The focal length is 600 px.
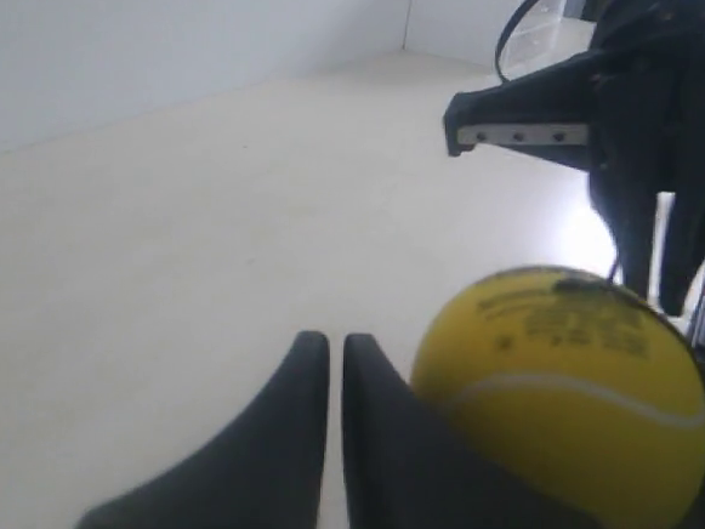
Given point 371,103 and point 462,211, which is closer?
point 462,211

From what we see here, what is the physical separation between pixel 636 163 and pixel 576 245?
415 mm

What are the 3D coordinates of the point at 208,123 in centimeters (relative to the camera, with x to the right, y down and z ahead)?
(-20.2, -19.7, 82.5)

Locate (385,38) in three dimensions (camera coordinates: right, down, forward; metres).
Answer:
(0.072, -0.499, 1.300)

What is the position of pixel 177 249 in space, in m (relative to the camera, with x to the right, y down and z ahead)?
(-0.160, -0.014, 0.545)

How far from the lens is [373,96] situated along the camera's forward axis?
3.318 feet

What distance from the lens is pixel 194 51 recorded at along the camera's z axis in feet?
2.841

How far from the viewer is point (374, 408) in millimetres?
87

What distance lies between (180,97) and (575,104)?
29.10 inches

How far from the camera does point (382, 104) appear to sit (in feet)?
3.203

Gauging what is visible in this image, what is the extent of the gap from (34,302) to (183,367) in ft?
0.460

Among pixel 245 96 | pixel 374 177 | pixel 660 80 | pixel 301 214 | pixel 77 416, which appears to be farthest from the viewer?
pixel 245 96

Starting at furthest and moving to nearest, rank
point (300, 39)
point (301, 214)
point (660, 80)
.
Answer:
point (300, 39)
point (301, 214)
point (660, 80)

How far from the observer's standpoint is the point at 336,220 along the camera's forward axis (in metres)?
0.621

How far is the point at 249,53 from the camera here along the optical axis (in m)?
0.963

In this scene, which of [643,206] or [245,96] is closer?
[643,206]

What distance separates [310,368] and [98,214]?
21.48 inches

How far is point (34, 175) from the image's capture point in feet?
2.104

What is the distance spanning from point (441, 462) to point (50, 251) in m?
0.527

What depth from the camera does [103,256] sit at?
0.524 m

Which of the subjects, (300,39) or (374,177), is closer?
(374,177)

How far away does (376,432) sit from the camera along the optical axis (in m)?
0.080

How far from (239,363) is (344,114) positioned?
0.579 meters
